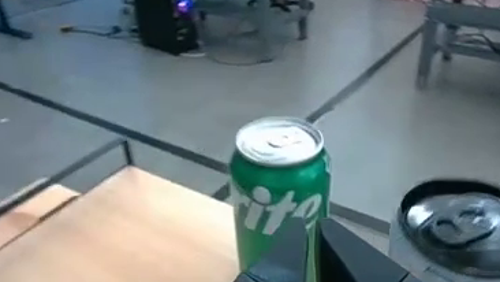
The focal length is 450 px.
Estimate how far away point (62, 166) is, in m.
2.193
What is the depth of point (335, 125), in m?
2.453
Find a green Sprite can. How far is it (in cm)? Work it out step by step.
Position in the image: (280, 196)
Edges: (228, 199), (328, 206)
Span in the image = √((328 - 228)² + (206 - 199)²) = 100 px
Actual span ≈ 6.3 cm
Depth = focal length × actual span / span in the image = 450 × 6.3 / 100 = 28.4 cm
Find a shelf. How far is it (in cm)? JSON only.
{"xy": [103, 263], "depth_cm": 35.9}
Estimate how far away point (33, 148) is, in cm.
233.0
